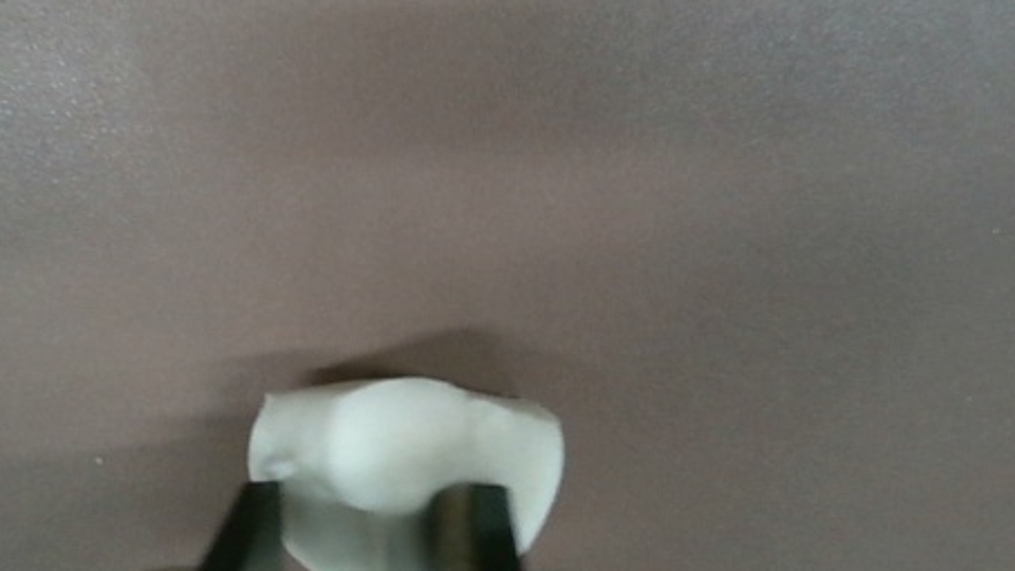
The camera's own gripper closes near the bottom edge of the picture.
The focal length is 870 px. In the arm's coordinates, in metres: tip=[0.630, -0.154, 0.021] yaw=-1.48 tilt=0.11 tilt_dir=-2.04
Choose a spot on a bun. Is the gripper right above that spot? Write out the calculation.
Bun: pixel (411, 453)
Where the gripper would land: (371, 566)
Error right in the picture ≈ 0.008 m
Error up in the picture ≈ 0.024 m
Picture right, in the arm's axes = (cos(yaw), sin(yaw)) = (cos(-1.48), sin(-1.48)) = (0.091, -0.996)
Picture up, in the arm's axes = (-sin(yaw), cos(yaw)) = (0.996, 0.091)
Move = error right * picture right + error up * picture up = 0.008 * (0.091, -0.996) + 0.024 * (0.996, 0.091) = (0.025, -0.006) m
New position = tip + move = (0.630, -0.154) + (0.025, -0.006) = (0.655, -0.160) m
Length of the move = sqrt(0.025^2 + (-0.006)^2) = 0.026 m
Lined up (within 0.02 m)? 0.026 >= 0.02, so no
